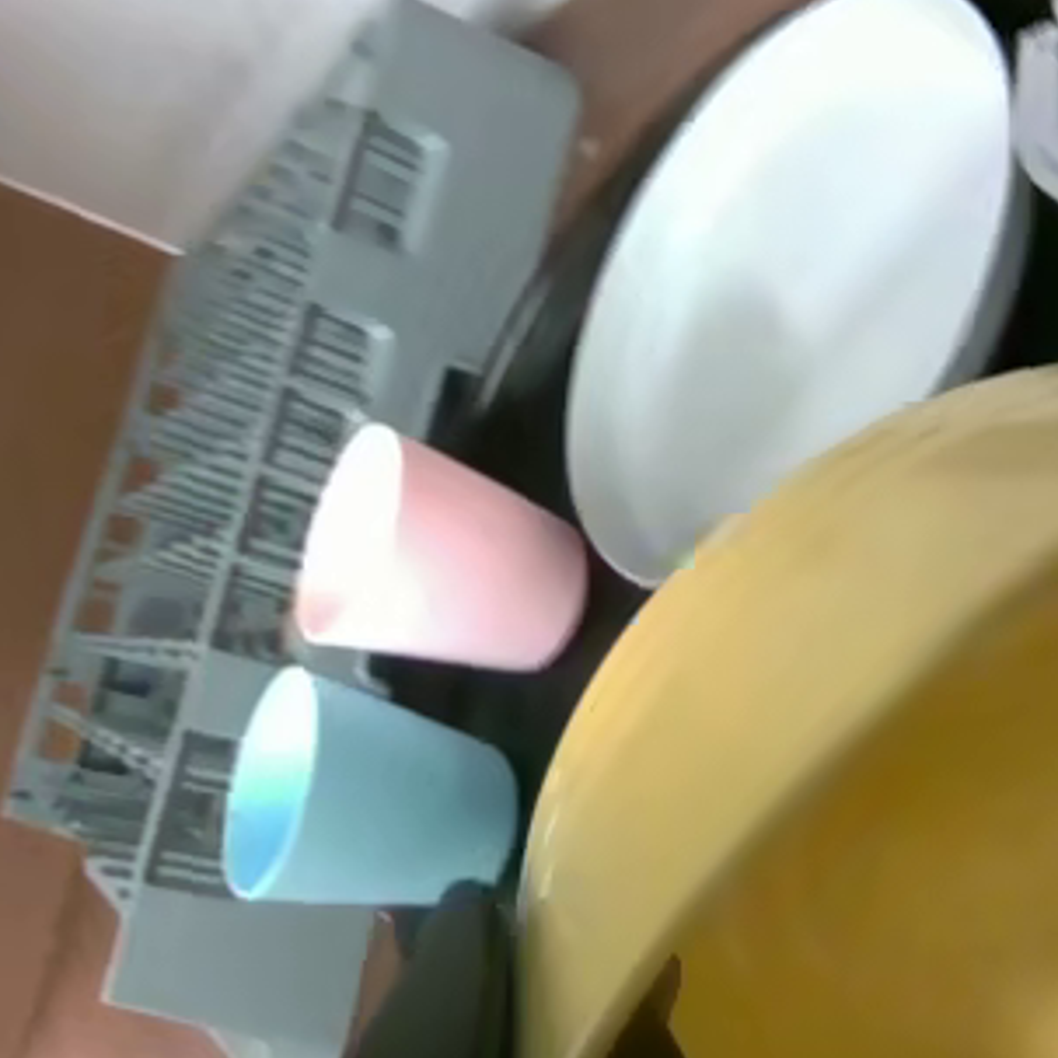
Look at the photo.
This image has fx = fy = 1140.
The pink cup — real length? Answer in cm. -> 10.4 cm
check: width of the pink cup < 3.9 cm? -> no
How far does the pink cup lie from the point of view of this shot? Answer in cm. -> 36.8 cm
